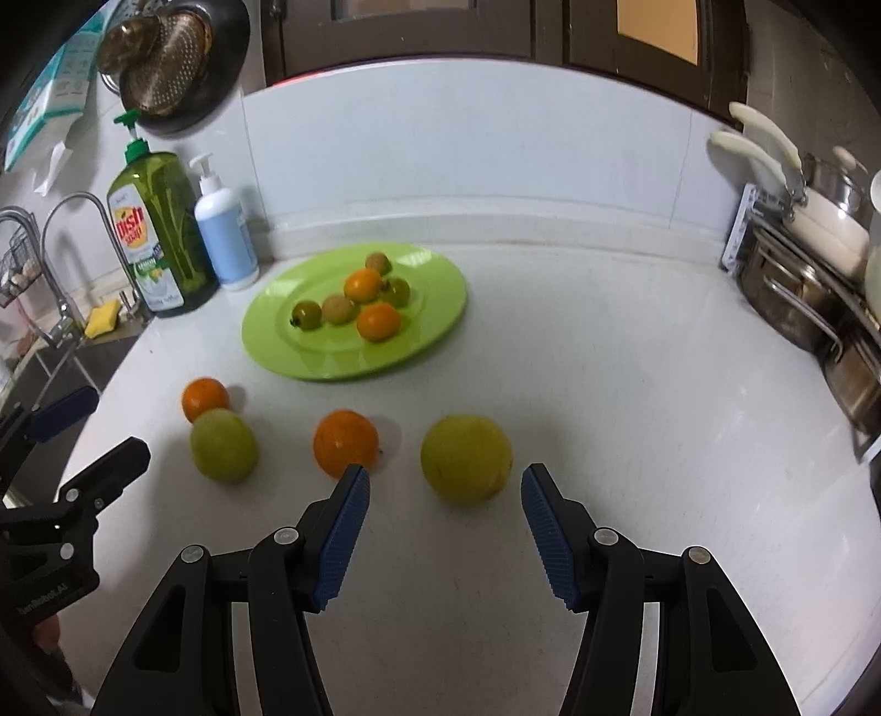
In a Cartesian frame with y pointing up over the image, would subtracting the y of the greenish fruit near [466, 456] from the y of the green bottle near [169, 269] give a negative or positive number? positive
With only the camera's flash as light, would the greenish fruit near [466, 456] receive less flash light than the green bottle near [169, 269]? no
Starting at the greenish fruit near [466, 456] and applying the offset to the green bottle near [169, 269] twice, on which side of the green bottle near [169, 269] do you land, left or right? left
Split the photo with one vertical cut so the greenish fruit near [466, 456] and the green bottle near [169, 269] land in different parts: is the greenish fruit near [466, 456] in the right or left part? right
